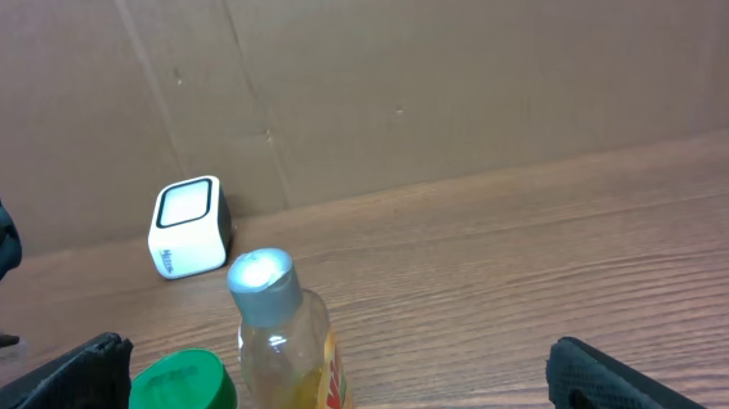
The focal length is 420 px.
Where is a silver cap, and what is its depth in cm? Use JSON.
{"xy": [263, 281], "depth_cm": 18.3}
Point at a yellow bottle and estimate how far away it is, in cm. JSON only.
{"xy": [291, 359], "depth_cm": 19.3}
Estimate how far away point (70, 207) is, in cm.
69.4
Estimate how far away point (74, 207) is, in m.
0.694
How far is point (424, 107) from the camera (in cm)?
58.1
